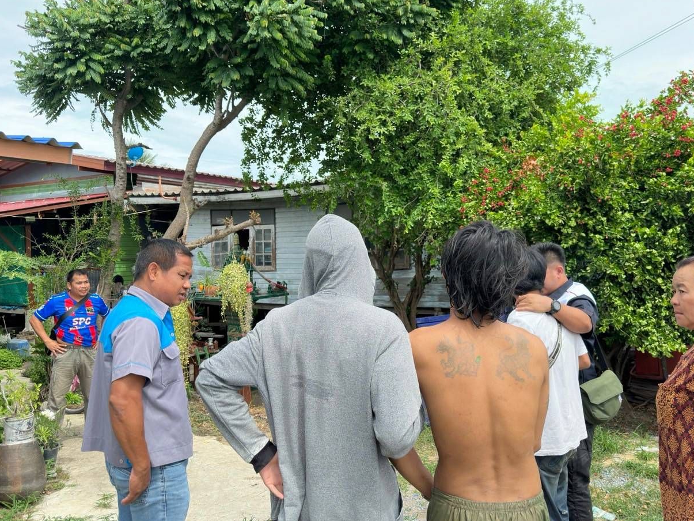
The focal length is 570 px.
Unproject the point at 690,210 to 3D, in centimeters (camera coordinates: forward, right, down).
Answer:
(599, 363, -53)

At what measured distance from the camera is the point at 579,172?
20.7 ft

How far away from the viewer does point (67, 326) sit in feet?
21.1

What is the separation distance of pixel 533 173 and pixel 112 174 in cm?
1086

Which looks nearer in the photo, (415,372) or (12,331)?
(415,372)

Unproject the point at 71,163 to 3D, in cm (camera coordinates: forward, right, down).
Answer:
(1121, -532, -188)

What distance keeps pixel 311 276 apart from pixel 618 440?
5595 millimetres

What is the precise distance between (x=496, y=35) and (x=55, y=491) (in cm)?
799

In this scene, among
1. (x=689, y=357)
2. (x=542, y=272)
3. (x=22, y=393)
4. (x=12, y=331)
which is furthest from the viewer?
(x=12, y=331)

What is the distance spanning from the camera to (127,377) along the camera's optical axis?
7.97 feet

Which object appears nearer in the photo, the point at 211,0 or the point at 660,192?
the point at 660,192

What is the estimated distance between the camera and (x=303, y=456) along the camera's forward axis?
1946 mm

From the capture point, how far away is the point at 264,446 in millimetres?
2022

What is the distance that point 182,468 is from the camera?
263cm

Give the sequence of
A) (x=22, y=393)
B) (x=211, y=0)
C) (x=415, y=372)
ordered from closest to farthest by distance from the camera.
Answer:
(x=415, y=372), (x=22, y=393), (x=211, y=0)

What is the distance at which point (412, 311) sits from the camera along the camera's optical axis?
1051 cm

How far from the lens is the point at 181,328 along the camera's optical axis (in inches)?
325

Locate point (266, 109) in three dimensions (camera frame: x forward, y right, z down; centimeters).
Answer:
(930, -129, -245)

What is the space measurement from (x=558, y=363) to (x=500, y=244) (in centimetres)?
111

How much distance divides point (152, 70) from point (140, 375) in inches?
307

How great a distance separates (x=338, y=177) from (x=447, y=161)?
191 centimetres

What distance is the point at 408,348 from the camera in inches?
73.5
